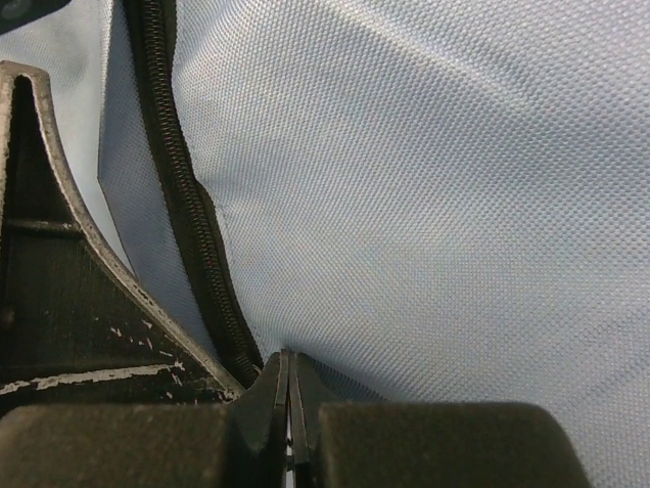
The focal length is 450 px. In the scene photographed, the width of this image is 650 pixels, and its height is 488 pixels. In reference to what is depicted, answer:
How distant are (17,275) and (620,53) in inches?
5.50

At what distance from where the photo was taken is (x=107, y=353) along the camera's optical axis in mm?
120

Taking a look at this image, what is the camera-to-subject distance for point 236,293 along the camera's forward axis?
153 mm

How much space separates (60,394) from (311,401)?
0.230 feet

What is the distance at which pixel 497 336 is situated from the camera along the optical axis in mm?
108

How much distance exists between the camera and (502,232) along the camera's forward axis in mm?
101

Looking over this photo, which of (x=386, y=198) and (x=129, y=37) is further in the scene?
(x=129, y=37)

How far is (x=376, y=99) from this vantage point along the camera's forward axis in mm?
106

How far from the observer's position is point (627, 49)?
81mm

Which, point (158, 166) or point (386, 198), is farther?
point (158, 166)

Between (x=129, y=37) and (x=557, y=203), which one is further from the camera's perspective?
(x=129, y=37)

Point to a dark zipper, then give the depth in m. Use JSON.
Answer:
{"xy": [187, 217], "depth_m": 0.148}

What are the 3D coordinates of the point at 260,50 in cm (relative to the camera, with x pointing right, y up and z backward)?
(-1.7, 4.9, -11.2)

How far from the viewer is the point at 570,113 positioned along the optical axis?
0.087 meters

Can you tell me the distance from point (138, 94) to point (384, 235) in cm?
9.3

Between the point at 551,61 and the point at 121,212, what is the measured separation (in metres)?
0.140

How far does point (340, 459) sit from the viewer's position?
0.035 meters

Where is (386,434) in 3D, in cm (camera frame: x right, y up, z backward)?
(0.5, -1.4, -3.3)
